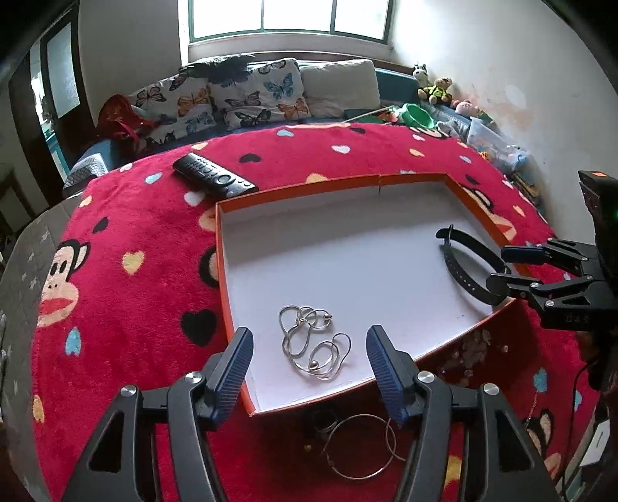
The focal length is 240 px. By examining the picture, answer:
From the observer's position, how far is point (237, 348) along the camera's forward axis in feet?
0.321

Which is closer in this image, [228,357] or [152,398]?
[152,398]

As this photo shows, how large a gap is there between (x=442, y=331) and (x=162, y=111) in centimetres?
163.3

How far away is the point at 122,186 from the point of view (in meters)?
0.279

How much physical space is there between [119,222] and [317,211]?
0.842ft

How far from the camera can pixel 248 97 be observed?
1146 millimetres

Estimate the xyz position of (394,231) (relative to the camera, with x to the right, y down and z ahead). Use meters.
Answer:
(0.089, -0.039, 0.237)

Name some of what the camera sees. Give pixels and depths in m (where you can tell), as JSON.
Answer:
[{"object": "green bowl", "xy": [419, 116], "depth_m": 1.233}, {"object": "orange-rimmed box", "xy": [294, 189], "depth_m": 0.233}, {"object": "silver chain necklace", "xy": [313, 365]}, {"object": "black remote control", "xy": [213, 180], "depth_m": 0.256}]

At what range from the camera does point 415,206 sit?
0.866ft

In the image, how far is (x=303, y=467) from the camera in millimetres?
115

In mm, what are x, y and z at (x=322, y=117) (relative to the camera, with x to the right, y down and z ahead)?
(84, -990, 1333)

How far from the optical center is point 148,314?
0.172 metres

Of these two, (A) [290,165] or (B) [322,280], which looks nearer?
(B) [322,280]

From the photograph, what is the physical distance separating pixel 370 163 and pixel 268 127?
111.6 centimetres

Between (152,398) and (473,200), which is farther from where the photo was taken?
(473,200)

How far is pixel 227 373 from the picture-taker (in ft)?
0.268

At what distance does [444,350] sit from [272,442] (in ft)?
0.480

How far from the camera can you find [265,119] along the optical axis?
118.3cm
